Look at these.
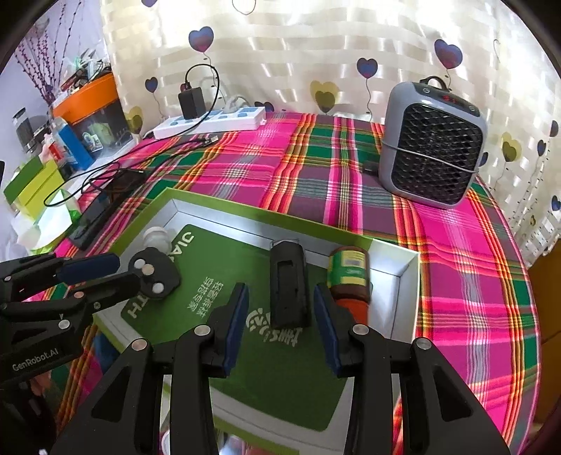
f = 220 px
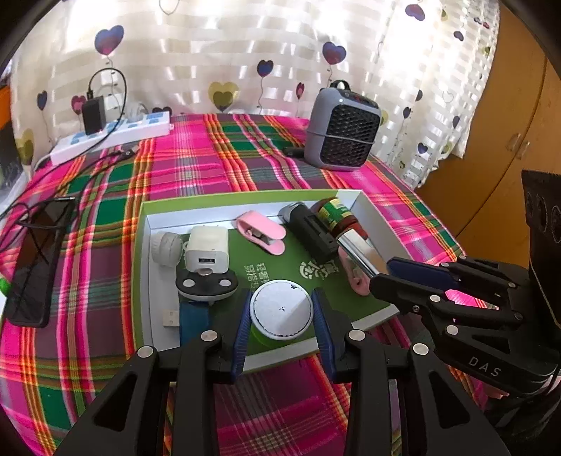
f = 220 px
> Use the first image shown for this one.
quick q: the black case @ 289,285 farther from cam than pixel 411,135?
no
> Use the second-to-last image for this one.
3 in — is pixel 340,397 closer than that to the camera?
no
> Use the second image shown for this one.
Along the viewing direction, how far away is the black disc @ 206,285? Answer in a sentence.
It's roughly 5.6 in from the lens.
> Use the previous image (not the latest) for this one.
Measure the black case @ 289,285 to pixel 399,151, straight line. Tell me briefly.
Around 6.5 in.
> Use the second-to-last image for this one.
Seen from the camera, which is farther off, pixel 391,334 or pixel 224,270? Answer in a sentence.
I'd go with pixel 224,270.
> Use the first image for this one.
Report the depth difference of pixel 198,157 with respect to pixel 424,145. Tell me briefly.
5.8 in.
